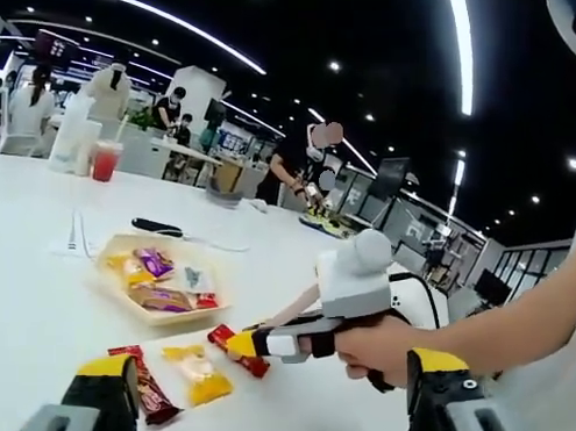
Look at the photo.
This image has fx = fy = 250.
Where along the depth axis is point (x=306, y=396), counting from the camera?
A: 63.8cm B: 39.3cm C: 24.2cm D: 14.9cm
C
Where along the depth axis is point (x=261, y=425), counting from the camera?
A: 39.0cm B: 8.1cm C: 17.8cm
C
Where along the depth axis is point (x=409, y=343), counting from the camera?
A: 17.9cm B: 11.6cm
A
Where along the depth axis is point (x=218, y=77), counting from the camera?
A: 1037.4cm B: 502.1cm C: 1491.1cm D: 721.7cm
B
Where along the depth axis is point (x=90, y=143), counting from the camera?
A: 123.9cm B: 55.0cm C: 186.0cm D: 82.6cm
B
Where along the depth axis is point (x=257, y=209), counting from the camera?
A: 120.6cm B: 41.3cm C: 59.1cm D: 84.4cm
A
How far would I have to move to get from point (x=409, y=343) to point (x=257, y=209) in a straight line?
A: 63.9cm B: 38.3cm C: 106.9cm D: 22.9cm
C
